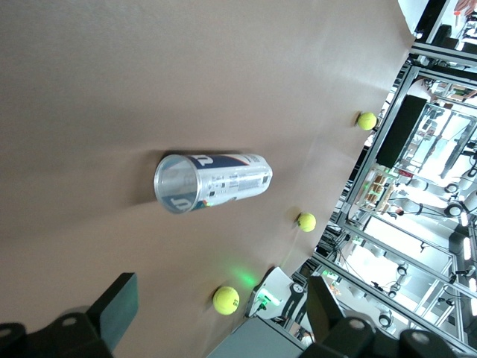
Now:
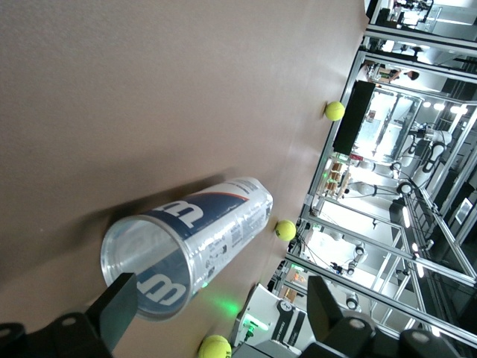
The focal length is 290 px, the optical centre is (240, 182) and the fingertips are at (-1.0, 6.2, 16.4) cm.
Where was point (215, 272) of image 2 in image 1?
[215, 197]
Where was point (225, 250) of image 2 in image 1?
[223, 186]
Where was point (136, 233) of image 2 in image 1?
[177, 169]
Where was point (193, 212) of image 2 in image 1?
[207, 159]
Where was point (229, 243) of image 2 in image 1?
[227, 183]
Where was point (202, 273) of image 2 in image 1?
[205, 190]
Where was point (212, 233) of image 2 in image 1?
[216, 172]
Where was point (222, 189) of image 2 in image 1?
[233, 155]
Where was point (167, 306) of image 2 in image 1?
[179, 209]
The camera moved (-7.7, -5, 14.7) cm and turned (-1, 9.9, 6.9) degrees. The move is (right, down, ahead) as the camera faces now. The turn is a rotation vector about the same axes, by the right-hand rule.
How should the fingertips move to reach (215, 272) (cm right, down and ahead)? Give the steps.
Match in image 1: (215, 197)
Lens distortion: small
Without the rotation = (215, 197) rotated by (1, -9.9, -6.9) degrees = (165, 198)
Parallax in y = 198 − 272 = -74 px
Pixels from centre = 198 − 182 = 16 px
Depth = (focal length × move down − pixels from centre × move ahead) ÷ parallax = (290 × (-5) − 16 × 14.7) ÷ (-74) = (-1450 − 235.2) ÷ (-74) = -1685.2 ÷ (-74) = 22.8 cm
Right of the camera = (x − centre x) × depth ÷ focal length = (215 − 240) × 22.8 ÷ 290 = -2.0 cm
Down from the camera = (y − centre y) × depth ÷ focal length = (272 − 182) × 22.8 ÷ 290 = 7.1 cm
Offset = (right, down, depth) − fingertips = (-2.0, 7.1, 22.8) − (-1.0, 6.2, 16.4) = (-1.0, 0.9, 6.4) cm
Between the fingers? no
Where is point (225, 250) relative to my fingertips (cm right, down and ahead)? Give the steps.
Match in image 1: (223, 186)
Lens distortion: small
Without the rotation = (223, 186) rotated by (1, -9.9, -6.9) degrees = (172, 186)
Parallax in y = 186 − 250 = -64 px
Pixels from centre = 186 − 182 = 4 px
Depth = (focal length × move down − pixels from centre × move ahead) ÷ parallax = (290 × (-5) − 4 × 14.7) ÷ (-64) = (-1450 − 58.8) ÷ (-64) = -1508.8 ÷ (-64) = 23.6 cm
Right of the camera = (x − centre x) × depth ÷ focal length = (225 − 240) × 23.6 ÷ 290 = -1.2 cm
Down from the camera = (y − centre y) × depth ÷ focal length = (250 − 182) × 23.6 ÷ 290 = 5.5 cm
Offset = (right, down, depth) − fingertips = (-1.2, 5.5, 23.6) − (-1.0, 6.2, 16.4) = (-0.2, -0.7, 7.2) cm
Between the fingers? no
